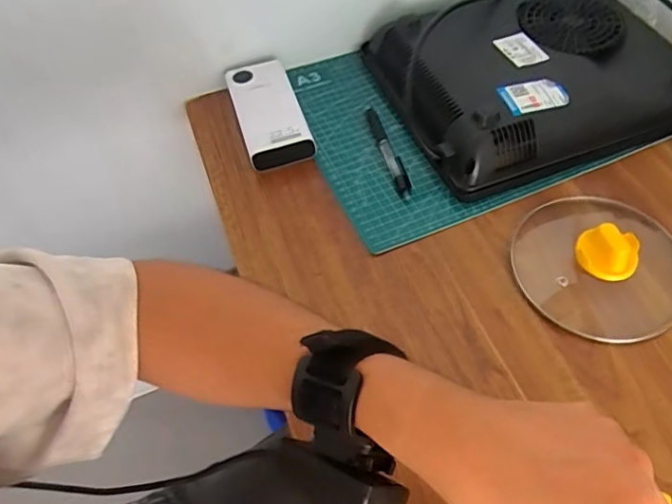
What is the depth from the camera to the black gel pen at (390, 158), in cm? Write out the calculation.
Edges: (369, 107), (407, 195)
Actual span across the line of sight ≈ 10.1 cm
Span in pixels = sqrt((407 - 369)^2 + (195 - 107)^2) = 96 px
Focal length ≈ 540 px
Distance = focal length * actual span / span in pixels = 540 * 10.1 / 96 = 56.8 cm
